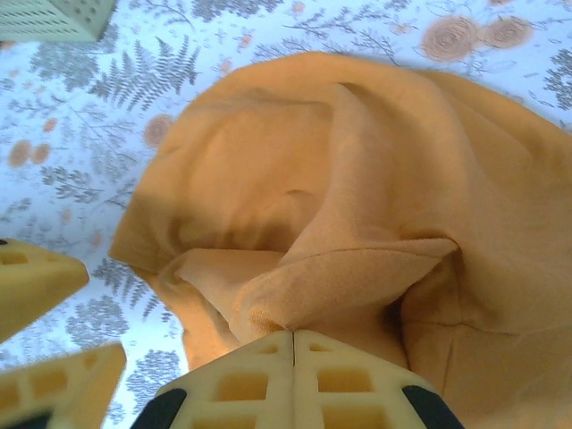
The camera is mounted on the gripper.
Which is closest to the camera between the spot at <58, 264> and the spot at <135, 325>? the spot at <58, 264>
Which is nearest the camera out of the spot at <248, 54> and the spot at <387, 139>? the spot at <387, 139>
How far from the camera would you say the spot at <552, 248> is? roughly 204 millimeters
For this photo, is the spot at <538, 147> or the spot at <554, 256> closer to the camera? the spot at <554, 256>
